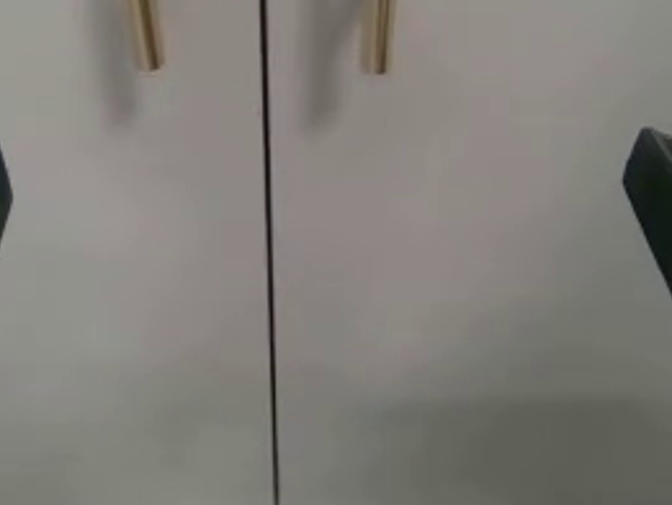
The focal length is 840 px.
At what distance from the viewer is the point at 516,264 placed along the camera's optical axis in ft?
1.302

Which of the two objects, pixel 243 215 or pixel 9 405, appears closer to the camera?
pixel 243 215

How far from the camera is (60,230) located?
363 mm

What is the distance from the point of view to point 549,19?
0.972 ft

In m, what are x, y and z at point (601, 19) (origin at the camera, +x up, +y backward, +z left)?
(0.083, -0.297, -0.093)

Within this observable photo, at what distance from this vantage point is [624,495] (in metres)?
0.590

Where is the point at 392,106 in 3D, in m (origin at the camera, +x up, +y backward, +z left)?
(0.057, -0.321, -0.022)

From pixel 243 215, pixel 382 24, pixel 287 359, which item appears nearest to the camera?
pixel 382 24

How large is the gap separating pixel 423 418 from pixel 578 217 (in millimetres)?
176

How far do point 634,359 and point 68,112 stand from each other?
1.051ft

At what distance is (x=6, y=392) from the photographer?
458 mm

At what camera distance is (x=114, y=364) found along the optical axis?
44.2 cm

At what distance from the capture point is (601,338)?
1.466 feet

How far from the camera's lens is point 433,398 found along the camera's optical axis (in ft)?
1.586

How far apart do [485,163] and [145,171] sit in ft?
0.458

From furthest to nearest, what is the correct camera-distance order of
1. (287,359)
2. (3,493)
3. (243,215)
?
(3,493) → (287,359) → (243,215)

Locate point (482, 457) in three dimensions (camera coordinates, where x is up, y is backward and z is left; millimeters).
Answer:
(-126, -538, -90)

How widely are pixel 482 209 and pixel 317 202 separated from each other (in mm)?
72

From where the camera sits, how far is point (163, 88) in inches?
12.16

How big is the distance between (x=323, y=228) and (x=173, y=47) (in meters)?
0.112

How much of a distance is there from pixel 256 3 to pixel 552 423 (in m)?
0.332

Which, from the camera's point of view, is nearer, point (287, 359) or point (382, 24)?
point (382, 24)

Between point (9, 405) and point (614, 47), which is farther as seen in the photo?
point (9, 405)
